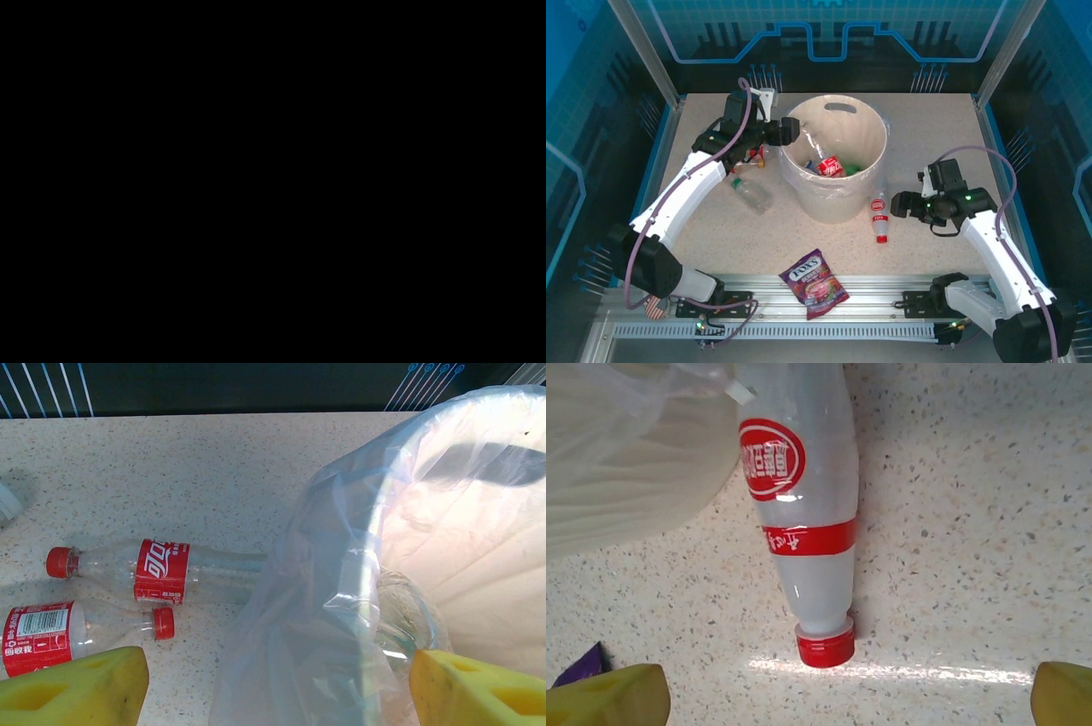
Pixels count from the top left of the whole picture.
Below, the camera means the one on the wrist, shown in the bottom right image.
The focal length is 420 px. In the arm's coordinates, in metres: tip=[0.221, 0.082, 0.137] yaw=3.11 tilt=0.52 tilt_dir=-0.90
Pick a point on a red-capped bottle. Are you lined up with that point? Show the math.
Red-capped bottle: at (804, 515)
Spot straight below the gripper: (934, 581)
Error right in the image ~ -0.050 m
Error up in the image ~ 0.034 m
Image right, in the arm's axes = (cos(yaw), sin(yaw)) = (cos(3.11), sin(3.11)) = (-1.000, 0.032)
Image up, in the arm's axes = (-sin(yaw), cos(yaw)) = (-0.032, -1.000)
Move = error right * image right + error up * image up = -0.050 * (-1.000, 0.032) + 0.034 * (-0.032, -1.000) = (0.049, -0.036) m
New position = tip + move = (0.221, 0.082) + (0.049, -0.036) = (0.270, 0.046) m
Distance to move = sqrt(0.049**2 + (-0.036)**2) = 0.061 m
Lined up (within 0.02 m)? 0.061 >= 0.02, so no
